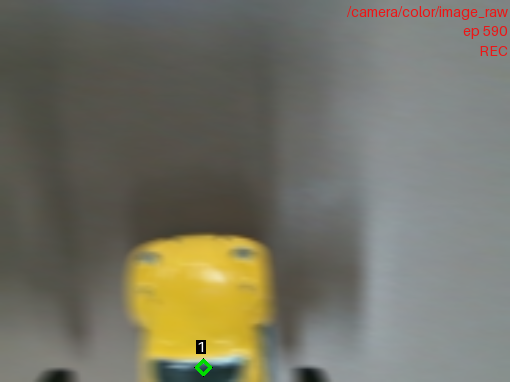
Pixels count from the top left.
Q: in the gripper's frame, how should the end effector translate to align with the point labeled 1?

0.007 metres right, 0.021 metres up.

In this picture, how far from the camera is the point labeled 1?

About 0.127 metres.

